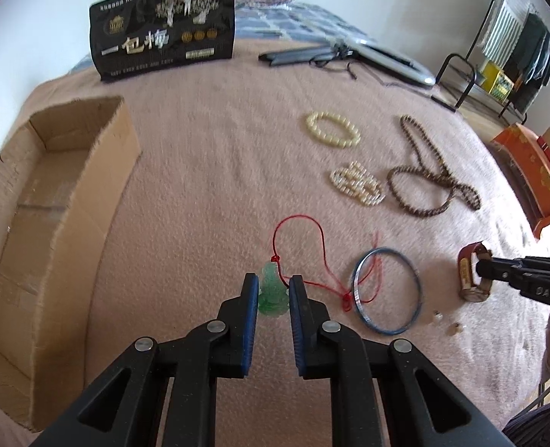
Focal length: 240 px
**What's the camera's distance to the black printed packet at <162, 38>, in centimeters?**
about 24.6 cm

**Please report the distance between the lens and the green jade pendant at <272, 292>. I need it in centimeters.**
about 13.3 cm

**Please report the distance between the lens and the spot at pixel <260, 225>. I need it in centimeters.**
about 17.5 cm

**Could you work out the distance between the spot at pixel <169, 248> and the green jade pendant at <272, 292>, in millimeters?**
about 81 mm

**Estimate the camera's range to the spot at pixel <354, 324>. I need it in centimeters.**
about 14.7 cm

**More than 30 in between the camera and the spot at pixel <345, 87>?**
no

